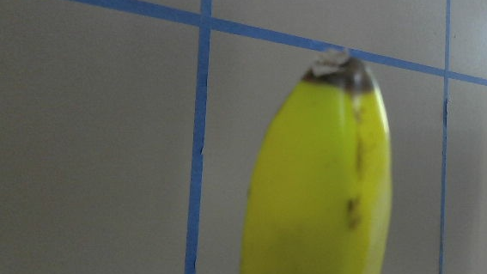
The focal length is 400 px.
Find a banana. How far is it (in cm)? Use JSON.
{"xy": [319, 204], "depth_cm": 9.7}
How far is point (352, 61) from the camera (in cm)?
11.4
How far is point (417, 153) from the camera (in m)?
0.521
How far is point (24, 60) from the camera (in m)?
0.238
